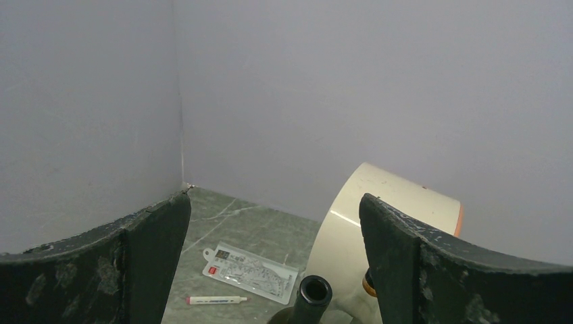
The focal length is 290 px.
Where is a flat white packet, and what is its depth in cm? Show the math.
Pixel: (250, 263)
Edges: (242, 289), (254, 254)
Size in pixels = √((254 − 242)² + (289 − 254)²) = 37 px
Real size ≈ 7.6 cm
Depth = focal length × real size / size in pixels = 290 × 7.6 / 37 = 59.6 cm
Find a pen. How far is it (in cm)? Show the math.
Pixel: (217, 299)
Edges: (186, 300), (246, 299)
Size in pixels = √((246 − 186)² + (300 − 299)²) = 60 px
Real size ≈ 10.7 cm
Depth = focal length × real size / size in pixels = 290 × 10.7 / 60 = 51.7 cm
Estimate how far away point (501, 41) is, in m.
0.453
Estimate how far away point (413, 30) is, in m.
0.477
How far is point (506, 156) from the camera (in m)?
0.536
